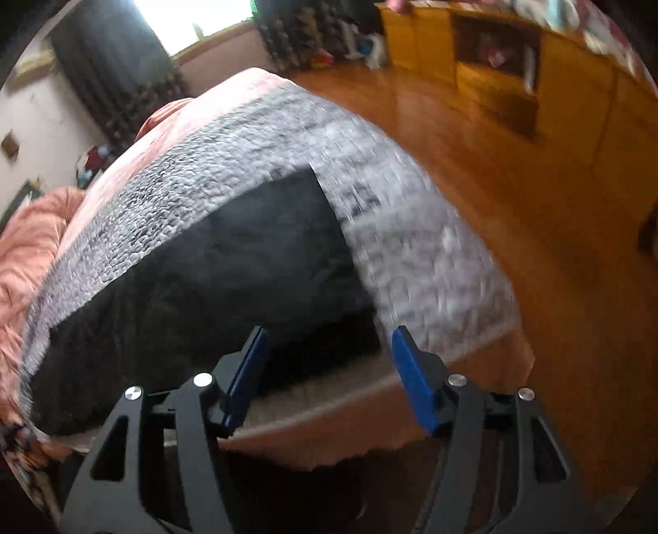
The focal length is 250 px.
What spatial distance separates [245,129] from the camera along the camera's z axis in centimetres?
47.3

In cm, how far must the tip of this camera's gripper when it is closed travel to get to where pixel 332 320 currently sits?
7.1

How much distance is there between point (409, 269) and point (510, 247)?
0.716 m

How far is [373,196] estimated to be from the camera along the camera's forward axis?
0.898ft

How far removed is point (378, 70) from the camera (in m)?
1.800

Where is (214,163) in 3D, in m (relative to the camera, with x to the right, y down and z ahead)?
(-0.221, -0.204, 0.416)

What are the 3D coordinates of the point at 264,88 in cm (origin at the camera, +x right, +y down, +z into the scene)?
(-21.9, -60.3, 65.5)

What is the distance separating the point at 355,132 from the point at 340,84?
79.55 inches

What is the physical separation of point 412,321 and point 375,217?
0.376 feet

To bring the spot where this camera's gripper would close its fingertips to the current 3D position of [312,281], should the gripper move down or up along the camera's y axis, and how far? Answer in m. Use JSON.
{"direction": "up", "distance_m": 0.027}

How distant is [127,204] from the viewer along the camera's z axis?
0.487m

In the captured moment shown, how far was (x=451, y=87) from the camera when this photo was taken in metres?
1.232

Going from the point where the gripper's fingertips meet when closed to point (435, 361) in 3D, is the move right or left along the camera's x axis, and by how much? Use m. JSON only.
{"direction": "right", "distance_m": 0.040}

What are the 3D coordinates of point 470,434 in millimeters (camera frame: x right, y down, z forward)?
(38, 45, 51)

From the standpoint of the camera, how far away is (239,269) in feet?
0.803

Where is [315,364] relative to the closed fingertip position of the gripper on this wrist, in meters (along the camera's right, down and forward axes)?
(-0.014, 0.044, 0.077)

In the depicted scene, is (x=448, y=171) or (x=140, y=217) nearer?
(x=140, y=217)

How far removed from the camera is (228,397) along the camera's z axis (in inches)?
2.82

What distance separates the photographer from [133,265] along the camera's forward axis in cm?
31.4

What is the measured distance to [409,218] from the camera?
24.9 cm

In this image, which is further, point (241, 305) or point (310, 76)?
point (310, 76)

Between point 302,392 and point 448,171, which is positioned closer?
point 302,392

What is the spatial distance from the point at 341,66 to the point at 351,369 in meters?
3.083

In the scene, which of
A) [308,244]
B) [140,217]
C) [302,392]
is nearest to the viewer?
[302,392]

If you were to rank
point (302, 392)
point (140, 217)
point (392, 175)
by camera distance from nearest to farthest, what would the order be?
1. point (302, 392)
2. point (392, 175)
3. point (140, 217)

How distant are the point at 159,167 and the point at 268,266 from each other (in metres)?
0.578

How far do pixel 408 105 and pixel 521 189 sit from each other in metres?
0.924
